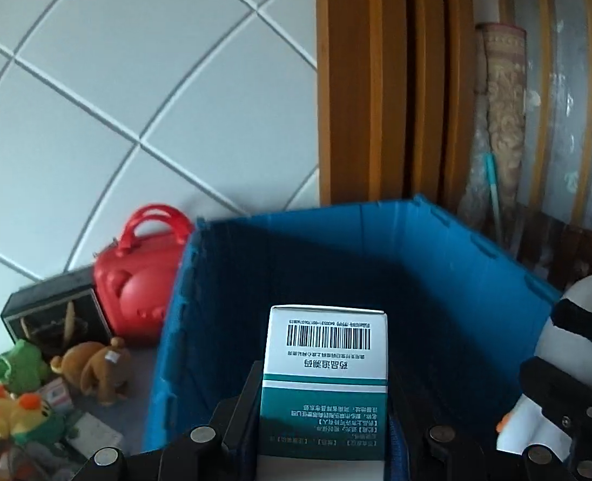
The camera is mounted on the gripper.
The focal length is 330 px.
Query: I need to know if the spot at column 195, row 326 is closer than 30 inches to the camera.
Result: Yes.
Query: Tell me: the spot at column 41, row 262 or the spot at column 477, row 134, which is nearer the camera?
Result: The spot at column 41, row 262, by the look of it.
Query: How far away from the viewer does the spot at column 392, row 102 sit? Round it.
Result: 29 inches.
